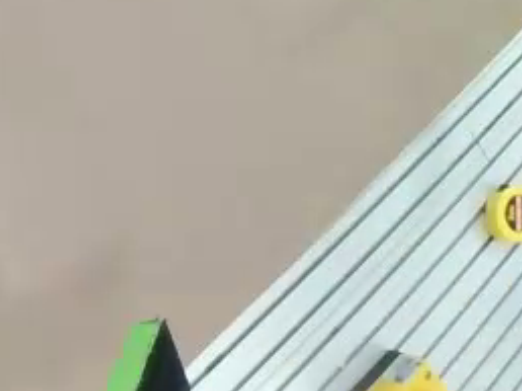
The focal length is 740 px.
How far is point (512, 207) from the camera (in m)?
0.751
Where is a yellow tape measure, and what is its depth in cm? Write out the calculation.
Position in the image: (512, 213)
Edge pixels: (510, 185), (510, 242)
Apparent size = 242 - 185 = 57 px
Physical size ~ 5.8 cm
Depth = focal length * physical size / apparent size = 740 * 5.8 / 57 = 75.3 cm
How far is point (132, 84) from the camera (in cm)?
43.2
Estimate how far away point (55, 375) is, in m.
0.384
